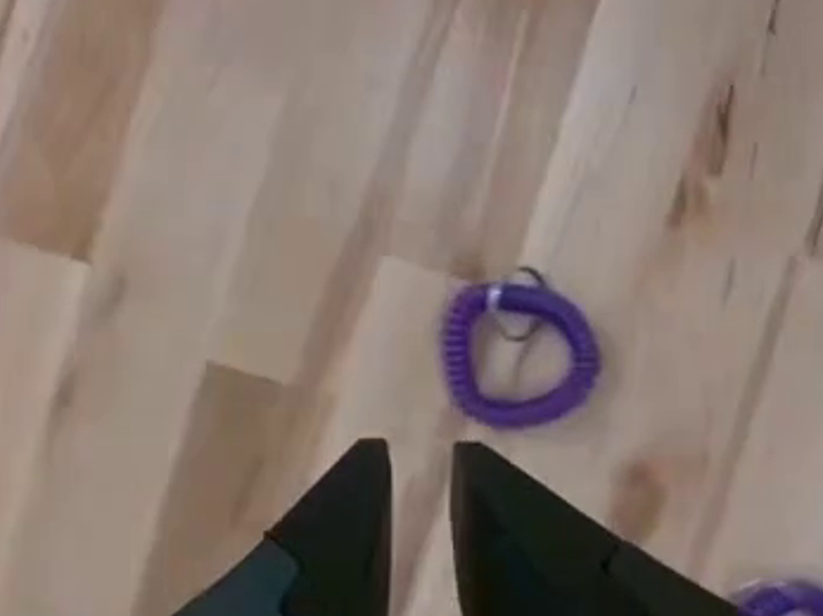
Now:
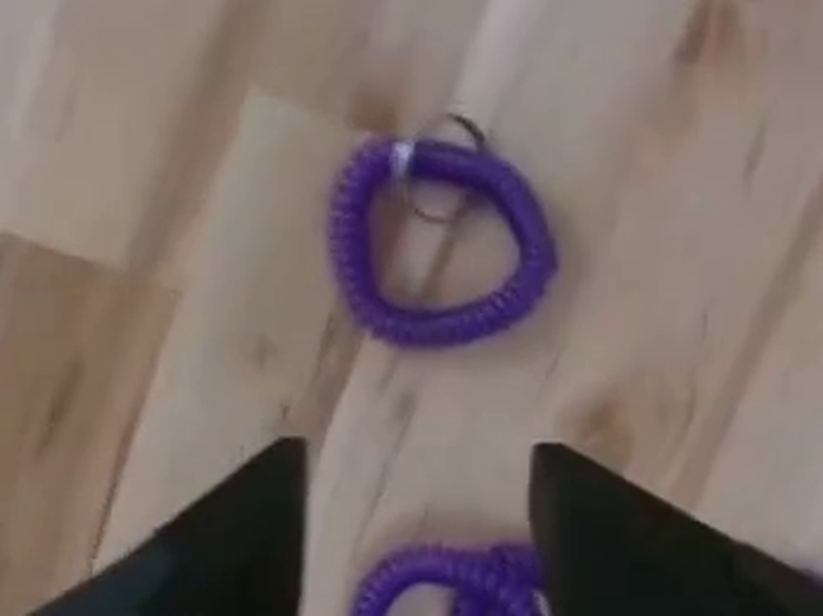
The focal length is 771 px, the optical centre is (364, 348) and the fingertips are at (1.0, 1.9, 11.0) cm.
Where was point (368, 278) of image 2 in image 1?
[471, 381]
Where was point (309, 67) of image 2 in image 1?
[421, 235]
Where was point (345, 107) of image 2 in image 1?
[448, 265]
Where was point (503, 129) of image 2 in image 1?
[555, 272]
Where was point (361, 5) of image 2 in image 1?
[456, 195]
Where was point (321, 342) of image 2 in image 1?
[436, 431]
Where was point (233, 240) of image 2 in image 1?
[373, 360]
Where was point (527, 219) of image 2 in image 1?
[578, 332]
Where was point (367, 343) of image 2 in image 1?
[469, 429]
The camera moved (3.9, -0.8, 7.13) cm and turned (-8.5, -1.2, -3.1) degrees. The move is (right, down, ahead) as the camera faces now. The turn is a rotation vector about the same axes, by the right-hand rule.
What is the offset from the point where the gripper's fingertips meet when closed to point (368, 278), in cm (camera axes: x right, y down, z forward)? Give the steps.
Match in image 1: (471, 381)
Lens distortion: small
Corrected for the turn = (471, 381) rotated by (8.5, 1.2, 3.1) degrees = (489, 273)
Parallax in x = 489 − 368 = 121 px
Pixels from centre = 489 − 364 = 125 px
Depth = (focal length × move right − pixels from centre × move ahead) / parallax = (771 × 3.9 − 125 × 7.13) / 121 = (3006.9 − 891.25) / 121 = 2115.65 / 121 = 17.5 cm
Right of the camera = (x − centre x) × depth / focal length = (368 − 364) × 17.5 / 771 = 0.1 cm
Down from the camera = (y − centre y) × depth / focal length = (278 − 348) × 17.5 / 771 = -1.6 cm
Offset = (right, down, depth) − fingertips = (0.1, -1.6, 17.5) − (1.0, 1.9, 11.0) = (-0.9, -3.5, 6.5) cm
Is that point where the fingertips would close? no
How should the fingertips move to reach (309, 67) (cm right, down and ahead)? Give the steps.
Match in image 1: (421, 235)
Lens distortion: small
Corrected for the turn = (421, 235) rotated by (8.5, 1.2, 3.1) degrees = (449, 118)
Parallax in x = 449 − 309 = 140 px
Pixels from centre = 449 − 364 = 85 px
Depth = (focal length × move right − pixels from centre × move ahead) / parallax = (771 × 3.9 − 85 × 7.13) / 140 = (3006.9 − 606.05) / 140 = 2400.85 / 140 = 17.1 cm
Right of the camera = (x − centre x) × depth / focal length = (309 − 364) × 17.1 / 771 = -1.2 cm
Down from the camera = (y − centre y) × depth / focal length = (67 − 348) × 17.1 / 771 = -6.2 cm
Offset = (right, down, depth) − fingertips = (-1.2, -6.2, 17.1) − (1.0, 1.9, 11.0) = (-2.2, -8.1, 6.1) cm
Is that point where the fingertips would close? no
